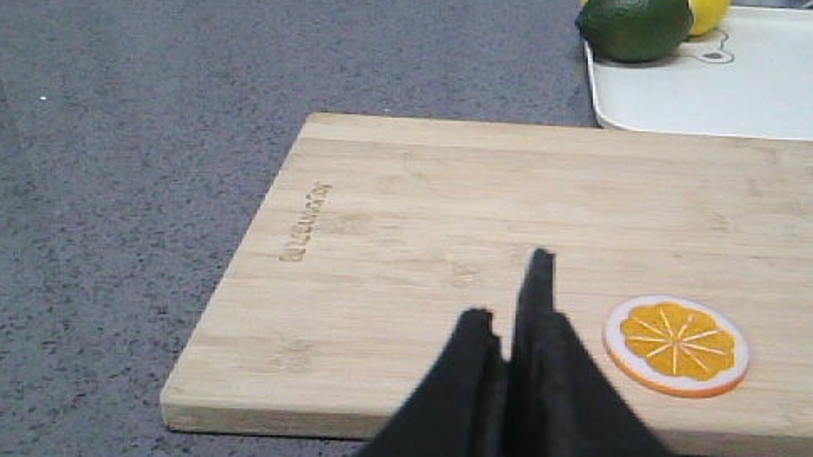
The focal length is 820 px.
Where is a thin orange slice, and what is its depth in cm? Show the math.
Pixel: (679, 346)
Endpoints: (607, 323), (746, 369)
Size in the image = sqrt((746 - 607)^2 + (369 - 323)^2) = 146 px
Physical size ≈ 5.7 cm
Distance = focal length * physical size / size in the image = 820 * 5.7 / 146 = 32.0 cm
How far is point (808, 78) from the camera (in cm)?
63.4
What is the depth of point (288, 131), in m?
0.514
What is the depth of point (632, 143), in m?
0.490
